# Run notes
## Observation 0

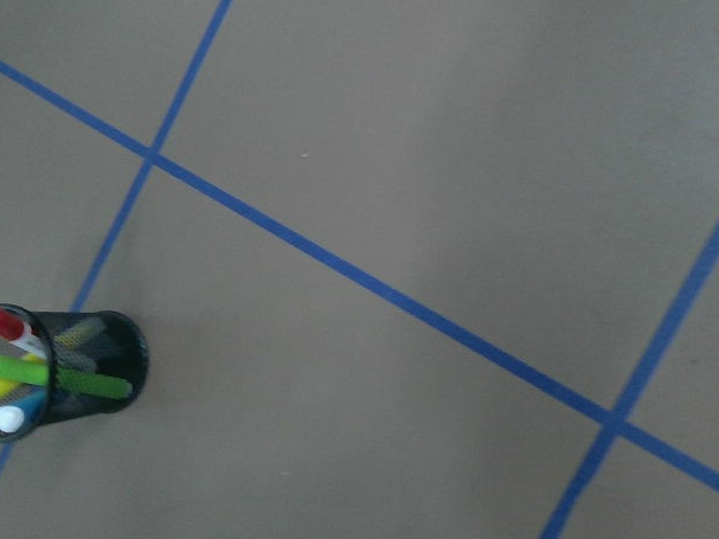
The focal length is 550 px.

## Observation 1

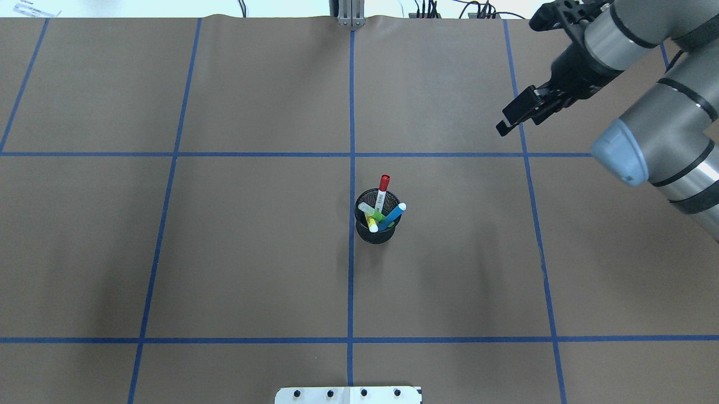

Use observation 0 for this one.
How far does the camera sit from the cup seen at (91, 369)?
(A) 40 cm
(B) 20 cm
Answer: (A)
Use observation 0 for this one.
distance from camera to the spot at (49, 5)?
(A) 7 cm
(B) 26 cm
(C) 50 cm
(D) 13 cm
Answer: (C)
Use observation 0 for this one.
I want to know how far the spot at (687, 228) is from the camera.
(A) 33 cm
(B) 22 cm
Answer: (A)
